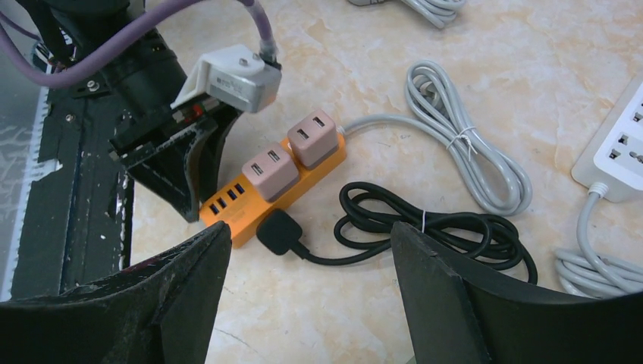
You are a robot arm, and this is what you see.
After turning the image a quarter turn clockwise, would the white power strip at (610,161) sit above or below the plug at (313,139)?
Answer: below
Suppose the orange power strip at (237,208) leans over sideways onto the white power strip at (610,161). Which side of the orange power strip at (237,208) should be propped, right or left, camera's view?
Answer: right
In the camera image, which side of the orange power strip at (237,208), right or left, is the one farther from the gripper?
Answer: left
